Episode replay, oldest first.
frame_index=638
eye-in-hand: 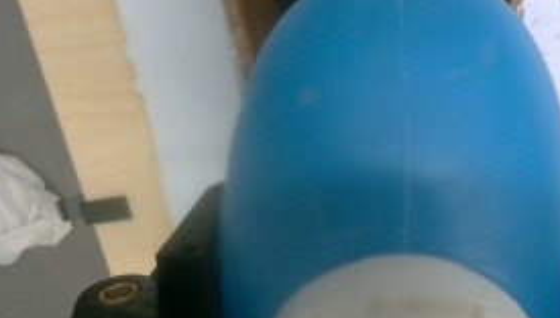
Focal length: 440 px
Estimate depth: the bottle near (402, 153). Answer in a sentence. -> The bottle near (402, 153) sits 6.5 cm from the camera.
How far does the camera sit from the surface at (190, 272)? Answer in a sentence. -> The depth of the surface at (190, 272) is 7.7 cm.
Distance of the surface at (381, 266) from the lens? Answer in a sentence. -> From the lens, the surface at (381, 266) is about 6.1 cm away.
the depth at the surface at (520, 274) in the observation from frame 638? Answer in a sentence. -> Along the camera's viewing axis, the surface at (520, 274) in the observation from frame 638 is 6.3 cm out.
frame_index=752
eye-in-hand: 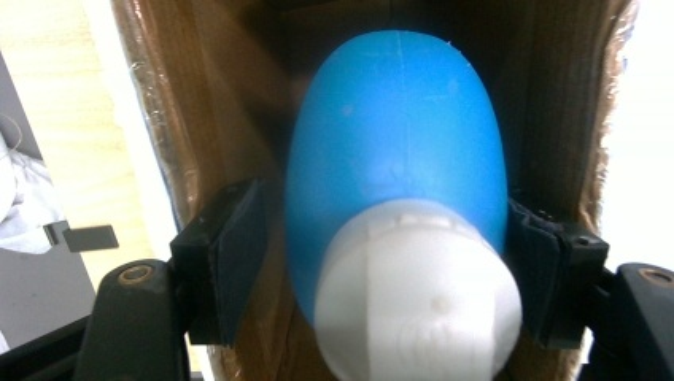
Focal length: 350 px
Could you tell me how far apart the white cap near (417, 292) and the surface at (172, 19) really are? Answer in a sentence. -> distance from the white cap near (417, 292) to the surface at (172, 19) is roughly 8.0 cm
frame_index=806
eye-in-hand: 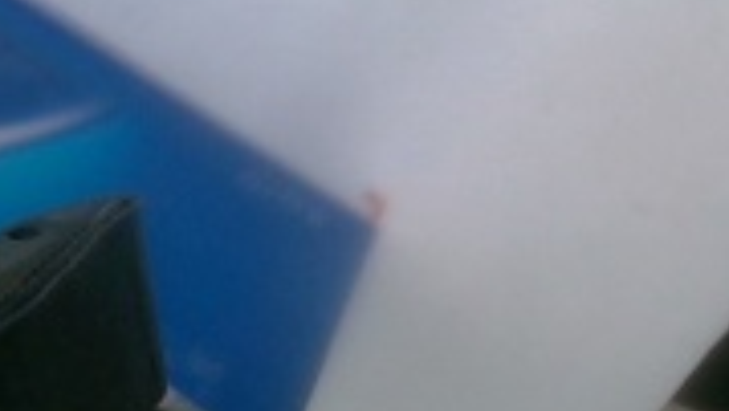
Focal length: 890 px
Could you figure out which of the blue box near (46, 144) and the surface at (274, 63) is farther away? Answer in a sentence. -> Of the blue box near (46, 144) and the surface at (274, 63), the one sitting further away is the surface at (274, 63).
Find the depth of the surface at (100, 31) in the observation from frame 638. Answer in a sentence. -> The surface at (100, 31) in the observation from frame 638 lies at roughly 35.7 cm from the camera.
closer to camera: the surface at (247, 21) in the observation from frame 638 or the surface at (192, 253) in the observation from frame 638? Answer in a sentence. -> Of the two, the surface at (247, 21) in the observation from frame 638 and the surface at (192, 253) in the observation from frame 638, the one nearest the camera is the surface at (192, 253) in the observation from frame 638.
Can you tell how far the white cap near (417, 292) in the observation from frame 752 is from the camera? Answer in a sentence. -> The range from the camera to the white cap near (417, 292) in the observation from frame 752 is 5.3 cm.
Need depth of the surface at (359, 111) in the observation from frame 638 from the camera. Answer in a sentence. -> The distance from the camera to the surface at (359, 111) in the observation from frame 638 comes out to 6.8 cm.
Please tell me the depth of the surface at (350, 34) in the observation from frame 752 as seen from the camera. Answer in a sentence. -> The surface at (350, 34) in the observation from frame 752 sits 21.3 cm from the camera.
